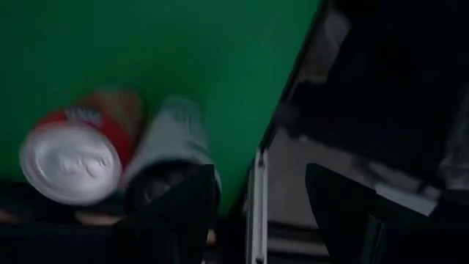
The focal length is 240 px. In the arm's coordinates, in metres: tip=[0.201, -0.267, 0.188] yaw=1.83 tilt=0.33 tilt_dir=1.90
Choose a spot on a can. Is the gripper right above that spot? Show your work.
Can: at (77, 147)
Going straight down, the gripper lands at: (195, 104)
Offset right in the picture ≈ -0.087 m
Offset up in the picture ≈ 0.002 m
Picture right, in the arm's axes = (cos(yaw), sin(yaw)) = (cos(1.83), sin(1.83)) = (-0.256, 0.967)
Picture up, in the arm's axes = (-sin(yaw), cos(yaw)) = (-0.967, -0.256)
Move = offset right × picture right + offset up × picture up = -0.087 × (-0.256, 0.967) + 0.002 × (-0.967, -0.256) = (0.020, -0.085) m
Goal = tip + move = (0.201, -0.267) + (0.020, -0.085) = (0.221, -0.352) m
Distance to move = √(0.020² + (-0.085)²) = 0.087 m
Lined up (within 0.02 m)? 0.087 ≥ 0.02, so no
